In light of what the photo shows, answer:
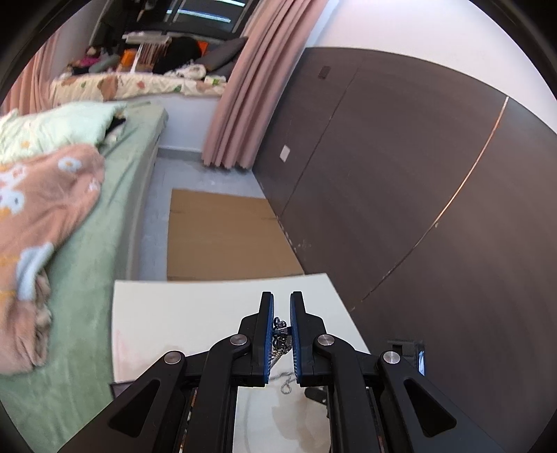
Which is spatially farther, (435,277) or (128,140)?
(128,140)

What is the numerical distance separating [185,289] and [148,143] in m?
0.709

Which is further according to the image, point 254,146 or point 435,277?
point 254,146

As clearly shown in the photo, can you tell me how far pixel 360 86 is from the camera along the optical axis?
0.773 m

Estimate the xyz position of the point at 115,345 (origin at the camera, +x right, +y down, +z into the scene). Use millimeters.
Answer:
(-229, 143, 206)

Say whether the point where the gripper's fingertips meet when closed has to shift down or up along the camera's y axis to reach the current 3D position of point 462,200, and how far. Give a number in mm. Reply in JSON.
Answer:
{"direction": "up", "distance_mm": 161}

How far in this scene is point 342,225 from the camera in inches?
35.74

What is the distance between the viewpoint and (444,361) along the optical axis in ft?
1.501

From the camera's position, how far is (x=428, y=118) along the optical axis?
20.79 inches

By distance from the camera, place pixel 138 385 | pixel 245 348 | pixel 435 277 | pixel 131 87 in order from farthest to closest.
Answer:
pixel 131 87 → pixel 435 277 → pixel 245 348 → pixel 138 385

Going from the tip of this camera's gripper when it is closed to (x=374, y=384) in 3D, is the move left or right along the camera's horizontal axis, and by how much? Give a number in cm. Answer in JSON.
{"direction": "right", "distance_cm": 3.5}

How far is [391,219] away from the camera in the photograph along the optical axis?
0.700 metres

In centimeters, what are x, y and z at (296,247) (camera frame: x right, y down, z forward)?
(9.2, 3.1, 119.8)

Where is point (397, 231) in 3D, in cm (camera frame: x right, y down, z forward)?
(41.3, -3.6, 67.9)

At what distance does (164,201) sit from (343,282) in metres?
1.054

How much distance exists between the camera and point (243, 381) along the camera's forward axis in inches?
2.57

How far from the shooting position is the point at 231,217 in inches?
48.54

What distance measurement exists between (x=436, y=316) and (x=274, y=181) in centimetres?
125.9

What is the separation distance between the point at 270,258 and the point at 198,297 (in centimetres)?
78.5

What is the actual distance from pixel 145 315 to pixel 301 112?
134.1 centimetres

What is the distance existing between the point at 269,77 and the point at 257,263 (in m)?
1.271

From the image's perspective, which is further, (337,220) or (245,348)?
(337,220)

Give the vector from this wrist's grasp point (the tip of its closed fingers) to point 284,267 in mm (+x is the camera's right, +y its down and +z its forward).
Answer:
(22, 94, 974)

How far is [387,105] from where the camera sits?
66.7 cm

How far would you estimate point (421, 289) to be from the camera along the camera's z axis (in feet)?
1.913

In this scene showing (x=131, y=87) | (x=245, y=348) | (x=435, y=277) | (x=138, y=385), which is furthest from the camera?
(x=131, y=87)

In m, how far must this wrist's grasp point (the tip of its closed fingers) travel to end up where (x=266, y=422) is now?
0.232
